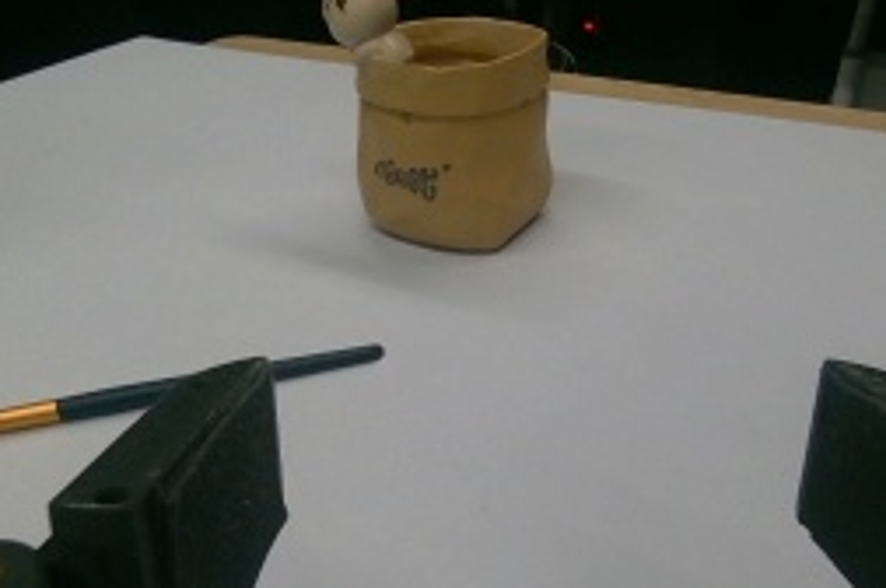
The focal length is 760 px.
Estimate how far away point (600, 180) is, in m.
0.38
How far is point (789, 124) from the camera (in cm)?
42.1
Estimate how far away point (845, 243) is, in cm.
31.4
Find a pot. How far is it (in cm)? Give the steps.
Location: (450, 131)
Edges: (358, 134), (544, 134)
Size in the image = 544 - 358 = 186 px
Physical size: about 7.6 cm
Distance = focal length * physical size / size in the image = 760 * 7.6 / 186 = 31.1 cm
